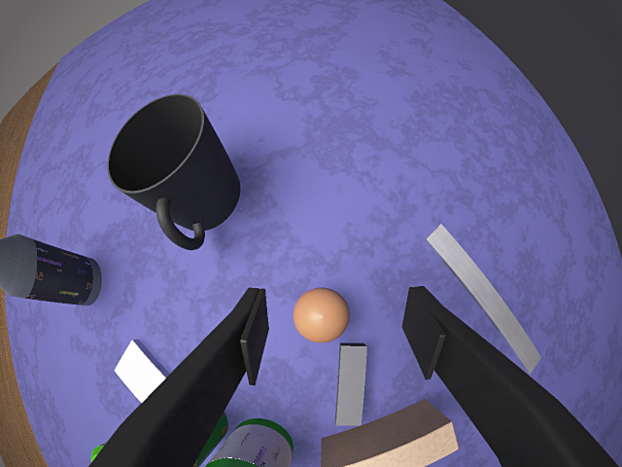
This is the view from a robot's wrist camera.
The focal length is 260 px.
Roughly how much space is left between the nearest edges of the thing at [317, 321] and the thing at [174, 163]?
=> 92 mm
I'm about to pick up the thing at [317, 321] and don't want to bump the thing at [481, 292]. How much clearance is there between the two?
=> 98 mm
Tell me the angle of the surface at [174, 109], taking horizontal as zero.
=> 90 deg
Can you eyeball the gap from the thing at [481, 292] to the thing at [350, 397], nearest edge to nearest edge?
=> 107 mm
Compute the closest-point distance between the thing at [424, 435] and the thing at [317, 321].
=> 92 mm
